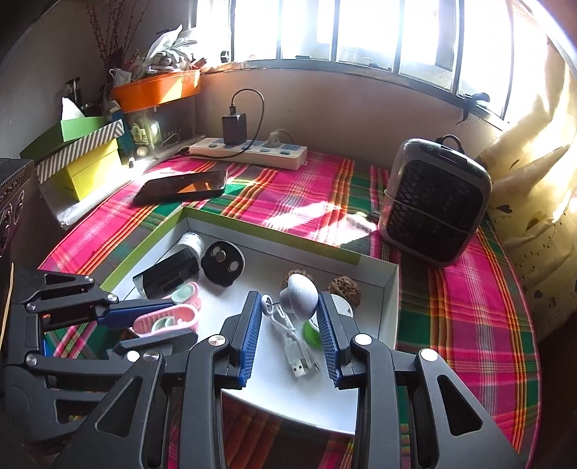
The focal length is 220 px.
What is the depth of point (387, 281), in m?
0.20
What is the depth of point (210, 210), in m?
0.29
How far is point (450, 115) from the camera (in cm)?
31.2
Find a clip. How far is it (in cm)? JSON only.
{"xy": [165, 320], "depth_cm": 12.9}
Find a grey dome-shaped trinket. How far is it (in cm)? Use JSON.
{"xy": [299, 290], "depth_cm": 10.9}
